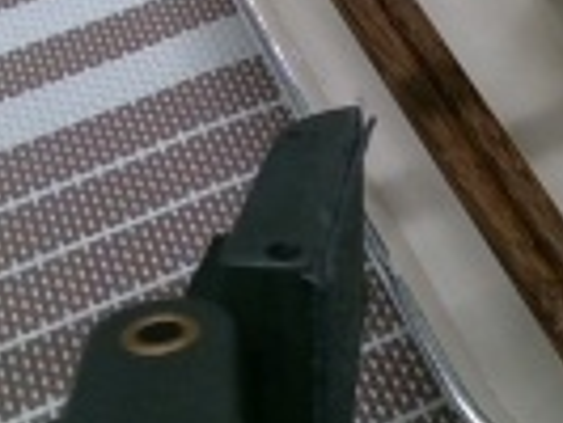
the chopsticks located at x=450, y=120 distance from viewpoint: 14 centimetres
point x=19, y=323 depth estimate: 16 centimetres
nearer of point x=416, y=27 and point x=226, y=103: point x=416, y=27
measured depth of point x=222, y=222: 16 centimetres
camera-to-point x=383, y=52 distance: 15 centimetres
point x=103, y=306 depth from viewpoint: 16 centimetres
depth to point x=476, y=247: 15 centimetres
